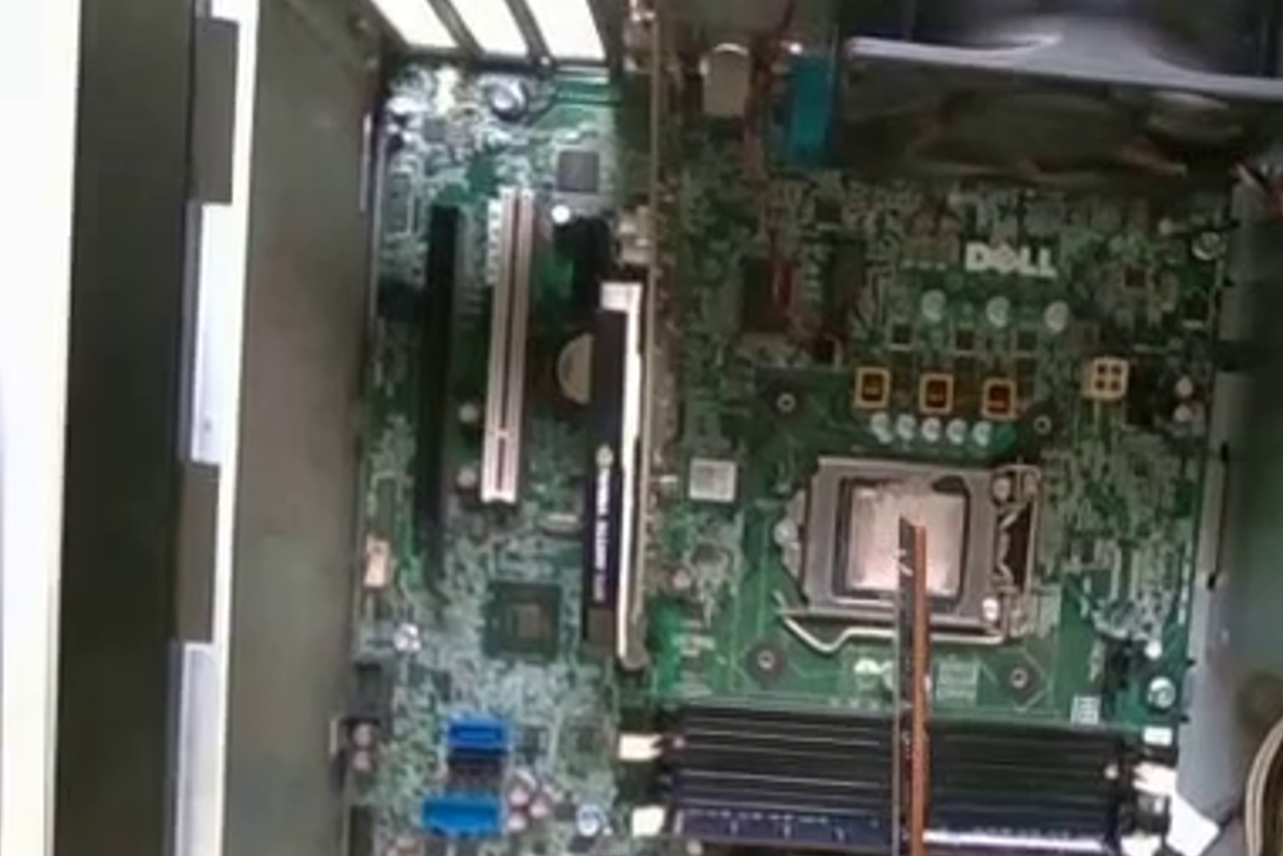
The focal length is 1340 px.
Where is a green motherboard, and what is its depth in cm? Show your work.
Location: (974, 358)
Endpoints: (365, 483), (1194, 543)
Size in the image = √((1194 - 365)² + (543 - 483)²) = 831 px
Real size ≈ 24.3 cm
Depth = focal length · real size / size in the image = 1340 · 24.3 / 831 = 39.2 cm
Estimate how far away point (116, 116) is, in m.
0.222
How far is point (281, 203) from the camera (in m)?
0.310
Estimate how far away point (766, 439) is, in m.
0.387
